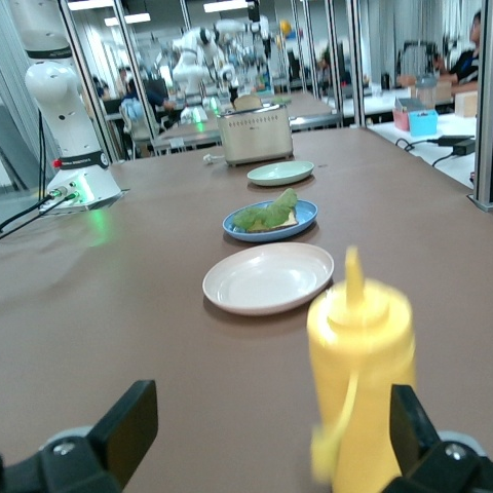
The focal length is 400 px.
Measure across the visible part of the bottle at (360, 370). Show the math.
Actual span ≈ 5.8 cm
Edges: (313, 372), (413, 368)
Span in the image = √((413 − 313)² + (372 − 368)²) = 100 px
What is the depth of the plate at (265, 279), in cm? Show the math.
Actual span ≈ 19.2 cm
Edges: (202, 287), (332, 271)
Span in the image = √((332 − 202)² + (287 − 271)²) = 131 px
Depth = focal length × actual span / span in the image = 400 × 19.2 / 131 = 58.6 cm
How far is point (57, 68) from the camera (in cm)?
101.2
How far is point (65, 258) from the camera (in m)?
0.822
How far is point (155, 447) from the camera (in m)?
0.361
